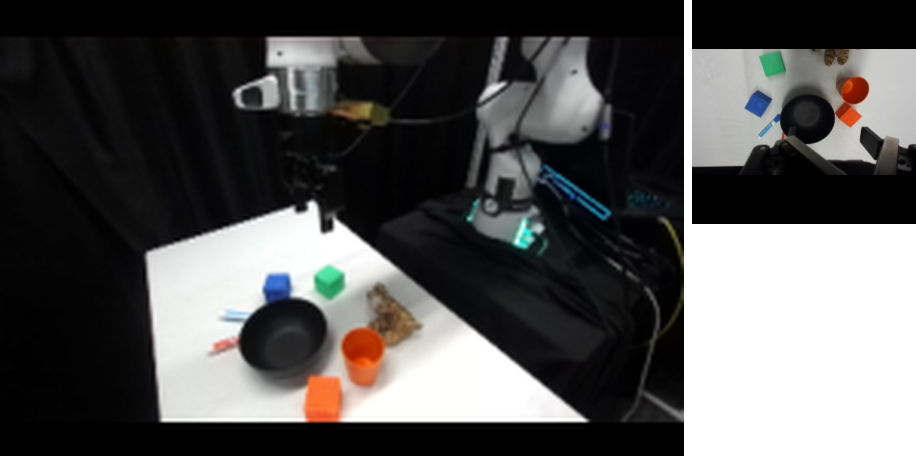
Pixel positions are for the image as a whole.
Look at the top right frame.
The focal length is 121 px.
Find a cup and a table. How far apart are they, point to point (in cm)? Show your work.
Cup: at (854, 89), depth ≈ 40.2 cm
Table: at (722, 100), depth ≈ 40.9 cm
Offset across the image ≈ 44.5 cm
Depth offset = 40.9 − 40.2 = 0.7 cm
Total distance = √(offset across the image² + depth offset²) = √(44.5² + 0.7²) = 44.5 cm
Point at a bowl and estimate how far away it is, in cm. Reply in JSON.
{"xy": [808, 119], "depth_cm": 44.5}
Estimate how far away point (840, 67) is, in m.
0.39
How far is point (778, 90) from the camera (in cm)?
40.8
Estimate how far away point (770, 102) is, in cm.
42.1
